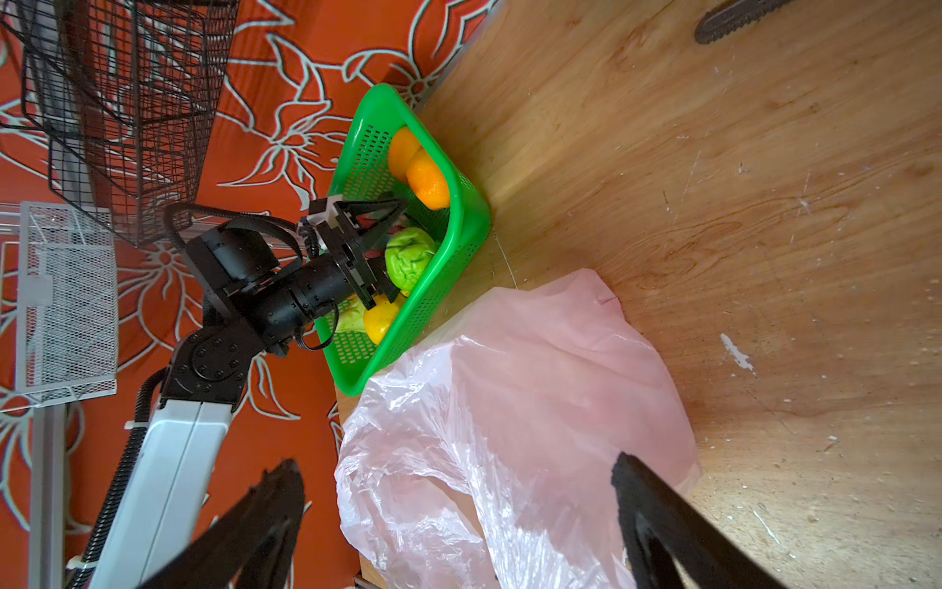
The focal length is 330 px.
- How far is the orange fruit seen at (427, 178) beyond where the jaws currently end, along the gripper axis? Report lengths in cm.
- 33.9 centimetres.
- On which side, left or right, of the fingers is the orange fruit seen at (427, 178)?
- Left.
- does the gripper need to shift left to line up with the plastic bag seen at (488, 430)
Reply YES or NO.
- NO.
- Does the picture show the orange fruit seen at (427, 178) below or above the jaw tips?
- Above.
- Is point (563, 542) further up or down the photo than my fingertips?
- Down.
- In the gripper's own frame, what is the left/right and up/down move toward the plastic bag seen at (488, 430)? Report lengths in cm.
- 1.8 centimetres right, 6.2 centimetres down.
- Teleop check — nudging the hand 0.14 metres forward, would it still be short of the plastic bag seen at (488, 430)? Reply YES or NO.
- NO.
